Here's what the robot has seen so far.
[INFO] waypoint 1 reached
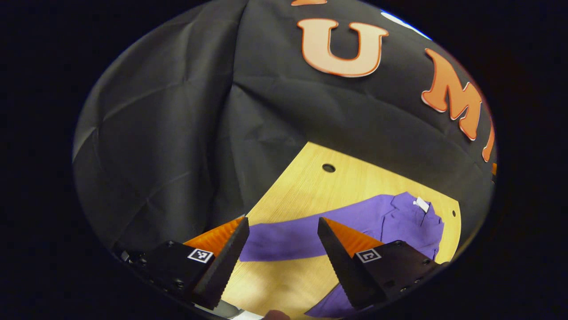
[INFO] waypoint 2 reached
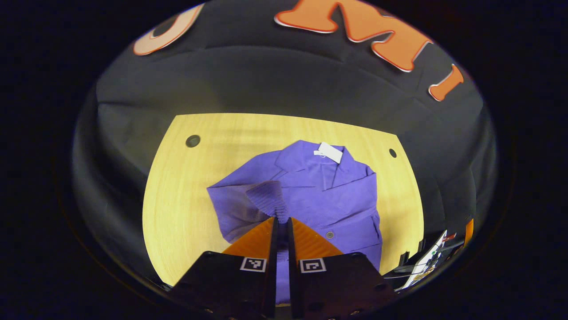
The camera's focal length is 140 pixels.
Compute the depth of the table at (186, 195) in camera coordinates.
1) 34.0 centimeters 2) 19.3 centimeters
1
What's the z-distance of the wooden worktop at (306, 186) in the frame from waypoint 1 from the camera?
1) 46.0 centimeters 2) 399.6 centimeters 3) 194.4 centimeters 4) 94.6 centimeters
1
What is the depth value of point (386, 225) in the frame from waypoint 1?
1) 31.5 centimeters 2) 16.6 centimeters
1
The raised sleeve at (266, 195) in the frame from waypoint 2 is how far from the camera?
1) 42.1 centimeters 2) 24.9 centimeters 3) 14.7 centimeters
3
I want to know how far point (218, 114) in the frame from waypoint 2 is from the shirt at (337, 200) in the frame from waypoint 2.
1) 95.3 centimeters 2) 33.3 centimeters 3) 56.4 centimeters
3
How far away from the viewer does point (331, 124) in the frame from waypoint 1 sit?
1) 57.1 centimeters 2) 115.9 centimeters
1
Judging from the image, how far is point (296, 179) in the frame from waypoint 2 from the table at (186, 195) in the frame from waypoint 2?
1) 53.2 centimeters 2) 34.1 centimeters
2
